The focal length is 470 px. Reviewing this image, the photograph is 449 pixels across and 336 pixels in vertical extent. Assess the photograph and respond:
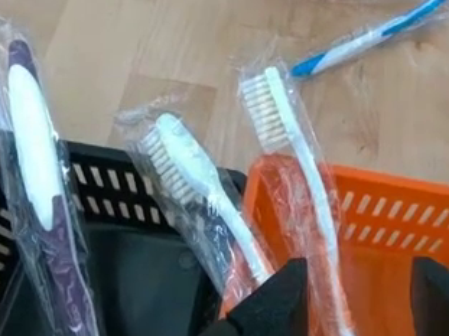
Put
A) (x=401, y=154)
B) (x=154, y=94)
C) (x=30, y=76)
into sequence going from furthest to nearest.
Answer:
(x=154, y=94) → (x=401, y=154) → (x=30, y=76)

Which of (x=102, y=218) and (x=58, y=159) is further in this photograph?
(x=102, y=218)

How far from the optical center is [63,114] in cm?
26.0

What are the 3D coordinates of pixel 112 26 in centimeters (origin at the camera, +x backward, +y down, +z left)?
(-28.4, -7.9, 6.1)

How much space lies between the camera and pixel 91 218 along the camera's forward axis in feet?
0.756

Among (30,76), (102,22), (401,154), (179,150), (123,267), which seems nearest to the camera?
(179,150)

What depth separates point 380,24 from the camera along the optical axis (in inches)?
10.78

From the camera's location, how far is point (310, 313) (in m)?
0.165

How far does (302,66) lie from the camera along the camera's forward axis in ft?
0.851

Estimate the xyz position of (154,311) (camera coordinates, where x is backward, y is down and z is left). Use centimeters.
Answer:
(-21.4, 6.4, 3.0)

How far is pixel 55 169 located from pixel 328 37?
0.174 m

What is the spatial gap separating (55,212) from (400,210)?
5.26 inches

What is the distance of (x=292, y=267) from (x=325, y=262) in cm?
7.0

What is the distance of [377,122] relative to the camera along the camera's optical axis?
0.253 metres

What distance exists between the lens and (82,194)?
216 millimetres

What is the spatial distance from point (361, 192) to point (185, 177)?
7.1 centimetres

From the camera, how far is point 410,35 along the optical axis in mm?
279

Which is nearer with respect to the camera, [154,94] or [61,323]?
[61,323]

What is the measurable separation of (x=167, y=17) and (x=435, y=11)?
0.166 metres

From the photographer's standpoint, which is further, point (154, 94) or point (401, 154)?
point (154, 94)

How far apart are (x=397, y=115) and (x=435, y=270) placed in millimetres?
181

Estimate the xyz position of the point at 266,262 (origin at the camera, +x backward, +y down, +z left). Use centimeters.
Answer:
(-16.4, 3.4, -1.5)

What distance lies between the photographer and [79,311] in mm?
180
